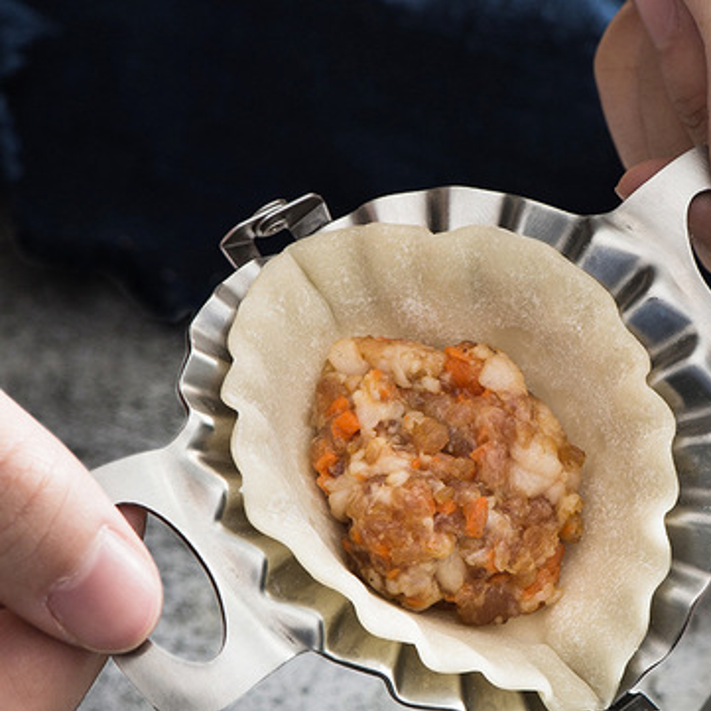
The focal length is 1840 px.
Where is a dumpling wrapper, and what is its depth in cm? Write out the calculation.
Position in the image: (554, 373)
Opposite edges: (298, 243), (645, 633)
Span in the image = sqrt((645 - 298)**2 + (633 - 243)**2) = 522 px
Actual span ~ 8.6 cm
Distance = focal length * actual span / span in the image = 1840 * 8.6 / 522 = 30.3 cm
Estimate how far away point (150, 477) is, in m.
0.282
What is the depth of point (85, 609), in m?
0.279
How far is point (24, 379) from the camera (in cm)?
44.1
